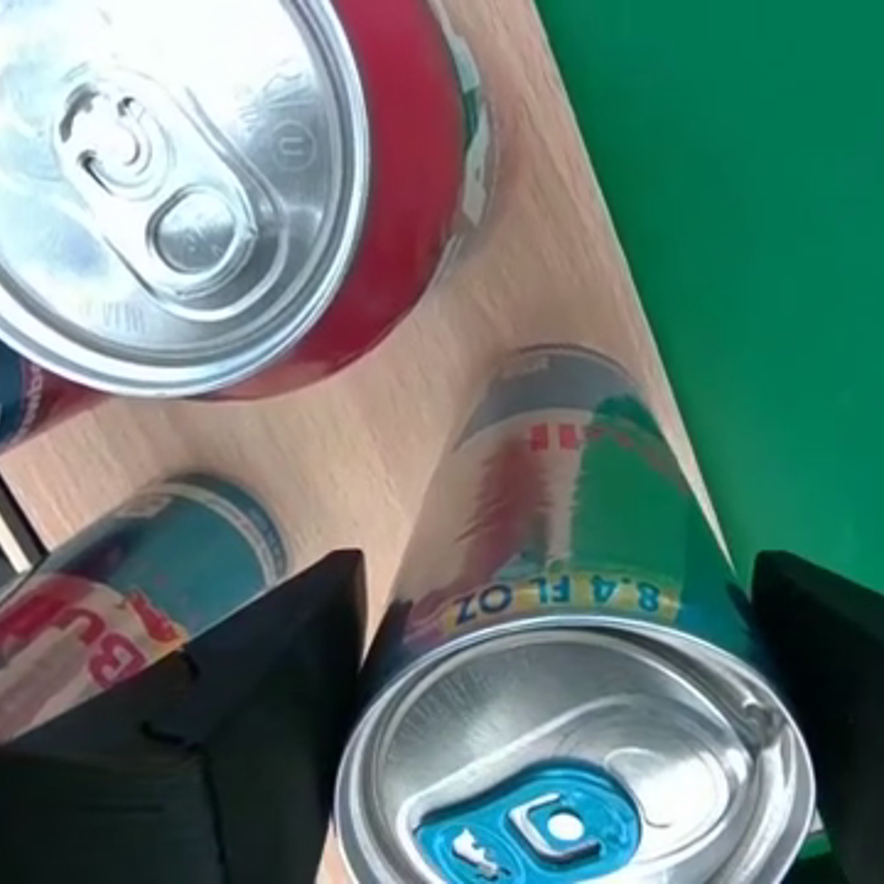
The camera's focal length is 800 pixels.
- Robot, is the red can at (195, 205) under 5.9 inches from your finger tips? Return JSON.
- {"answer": true}
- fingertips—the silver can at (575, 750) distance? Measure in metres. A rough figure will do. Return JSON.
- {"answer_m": 0.03}
